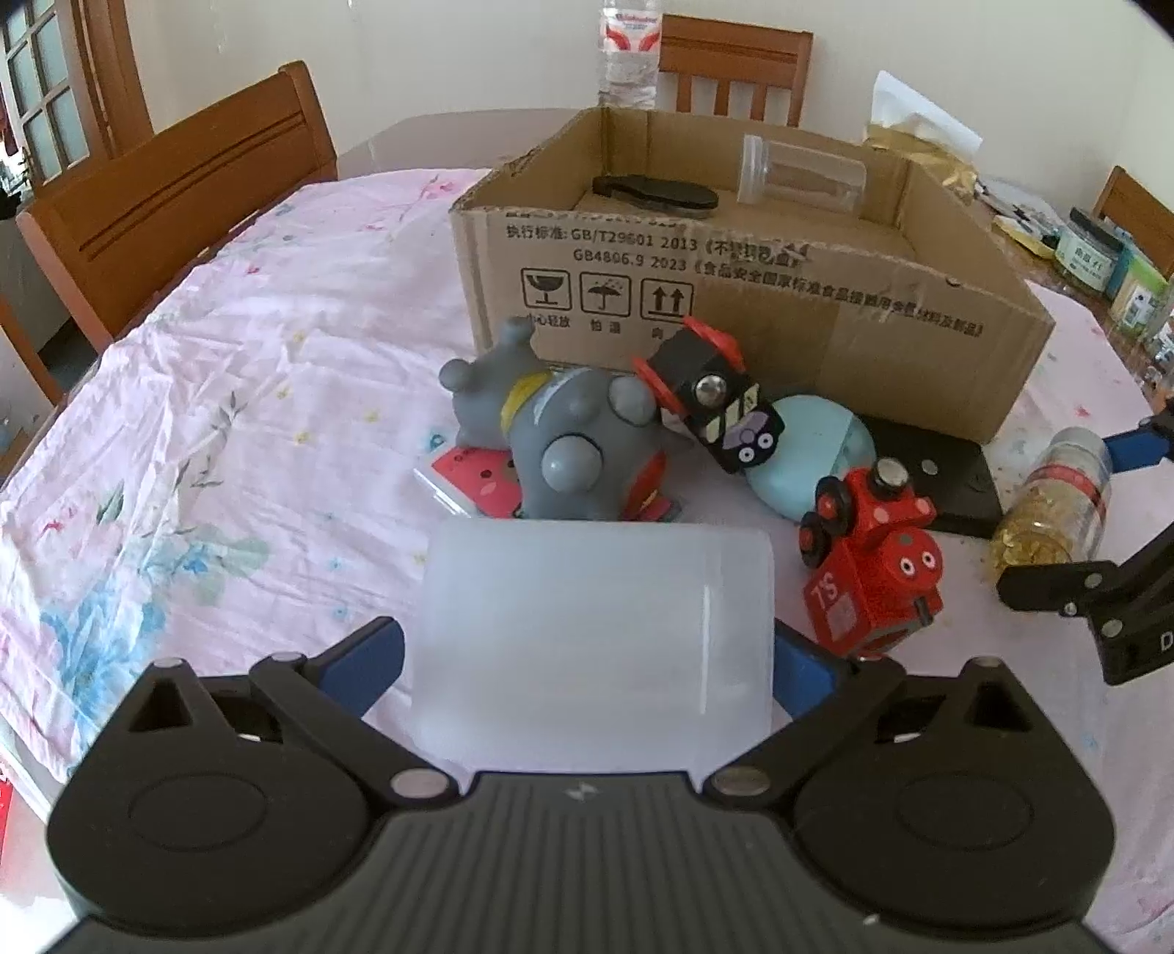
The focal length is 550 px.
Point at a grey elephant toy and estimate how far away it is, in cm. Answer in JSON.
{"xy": [580, 432], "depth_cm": 15.3}
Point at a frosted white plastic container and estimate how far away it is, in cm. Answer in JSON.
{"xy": [780, 170], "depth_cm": 31.2}
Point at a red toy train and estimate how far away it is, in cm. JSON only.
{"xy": [870, 551], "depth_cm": 13.3}
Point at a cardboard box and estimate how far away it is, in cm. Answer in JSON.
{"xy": [899, 312], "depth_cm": 17.0}
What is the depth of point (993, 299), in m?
0.15
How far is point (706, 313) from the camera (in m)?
0.20
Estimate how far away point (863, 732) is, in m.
0.07
